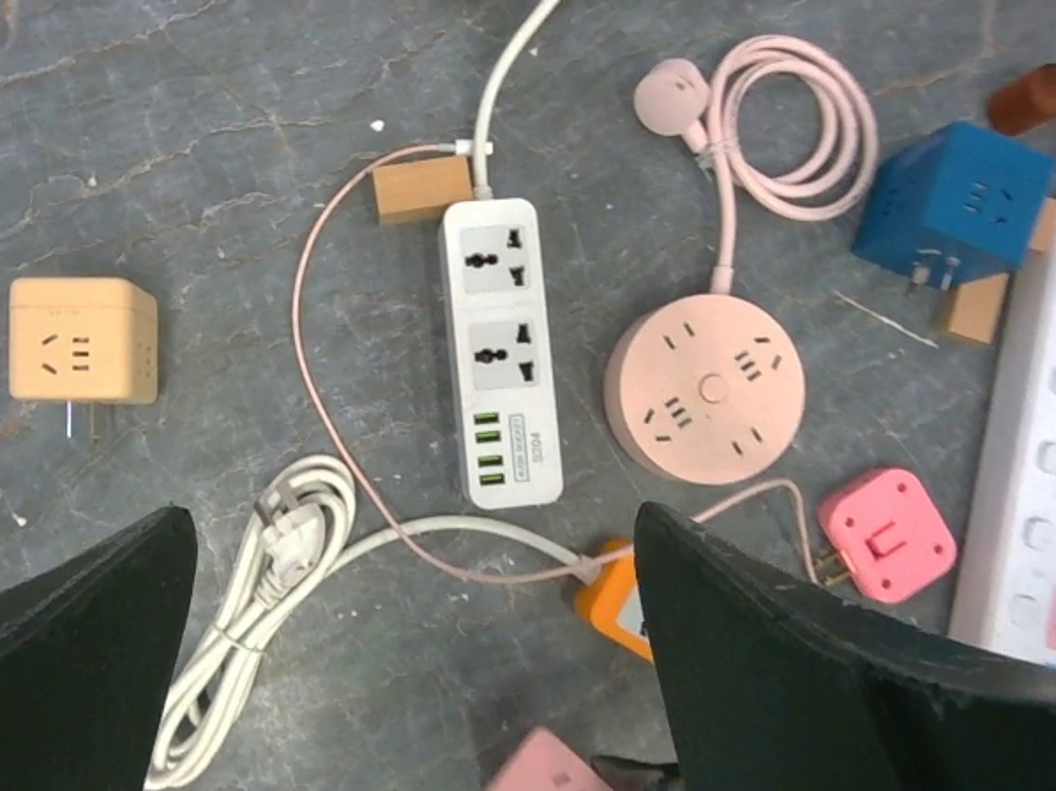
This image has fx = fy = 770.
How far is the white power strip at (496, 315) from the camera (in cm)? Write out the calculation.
True span ≈ 15.8 cm
Edge pixels: (486, 199), (514, 505)
Span in pixels = √((514 - 486)² + (505 - 199)²) = 307 px
Distance from the camera = focal length · true span / span in pixels = 770 · 15.8 / 307 = 39.6 cm
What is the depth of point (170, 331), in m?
0.412
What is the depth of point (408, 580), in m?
0.416
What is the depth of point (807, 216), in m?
0.415
